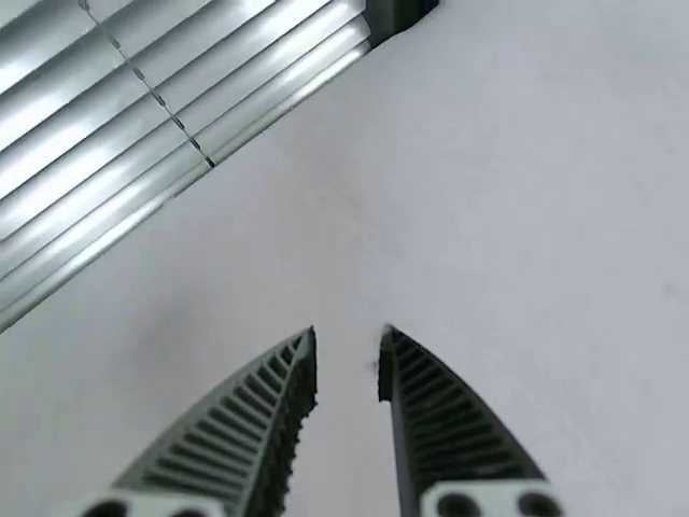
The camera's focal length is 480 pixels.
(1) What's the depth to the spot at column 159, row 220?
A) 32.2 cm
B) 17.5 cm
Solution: A)
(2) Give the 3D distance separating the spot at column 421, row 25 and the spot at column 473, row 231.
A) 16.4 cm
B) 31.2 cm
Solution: A)
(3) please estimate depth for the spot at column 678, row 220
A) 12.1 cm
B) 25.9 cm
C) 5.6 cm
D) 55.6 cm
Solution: B)
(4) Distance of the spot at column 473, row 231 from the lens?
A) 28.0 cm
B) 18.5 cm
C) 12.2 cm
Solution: A)
